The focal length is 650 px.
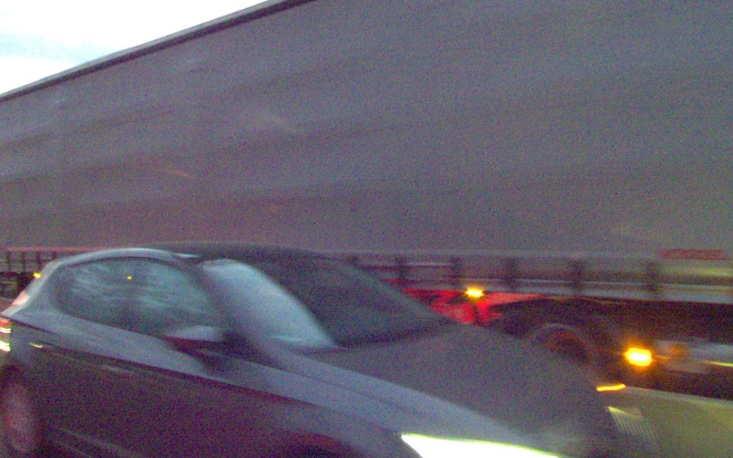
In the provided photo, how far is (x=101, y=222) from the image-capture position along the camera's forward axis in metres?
9.14

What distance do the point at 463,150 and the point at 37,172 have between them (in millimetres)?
7613

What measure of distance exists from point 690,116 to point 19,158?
10001mm

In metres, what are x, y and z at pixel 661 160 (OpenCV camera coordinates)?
(2.04, -0.47, 4.75)

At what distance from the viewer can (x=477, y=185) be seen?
566 cm

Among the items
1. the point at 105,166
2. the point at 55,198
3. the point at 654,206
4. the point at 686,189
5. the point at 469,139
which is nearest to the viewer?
the point at 686,189

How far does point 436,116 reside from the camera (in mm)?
5844

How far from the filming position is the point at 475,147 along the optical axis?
570 centimetres

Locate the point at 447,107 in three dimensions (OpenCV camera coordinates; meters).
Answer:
(0.70, -1.04, 5.87)

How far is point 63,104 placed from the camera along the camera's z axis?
31.9ft

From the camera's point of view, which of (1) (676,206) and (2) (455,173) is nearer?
(1) (676,206)

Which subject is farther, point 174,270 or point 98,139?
point 98,139

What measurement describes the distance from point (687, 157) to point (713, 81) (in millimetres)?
514

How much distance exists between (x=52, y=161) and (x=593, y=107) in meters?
8.22

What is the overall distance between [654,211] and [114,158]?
6934 mm

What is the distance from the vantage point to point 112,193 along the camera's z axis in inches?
355

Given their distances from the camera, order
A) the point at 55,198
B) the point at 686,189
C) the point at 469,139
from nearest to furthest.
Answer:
the point at 686,189 < the point at 469,139 < the point at 55,198

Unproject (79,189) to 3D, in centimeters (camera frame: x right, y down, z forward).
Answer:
(-434, -58, 953)

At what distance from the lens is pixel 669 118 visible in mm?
4750

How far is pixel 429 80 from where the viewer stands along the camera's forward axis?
5.88 metres

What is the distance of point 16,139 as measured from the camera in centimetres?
1068

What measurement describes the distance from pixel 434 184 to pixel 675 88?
2009 mm

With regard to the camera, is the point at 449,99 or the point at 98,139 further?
the point at 98,139
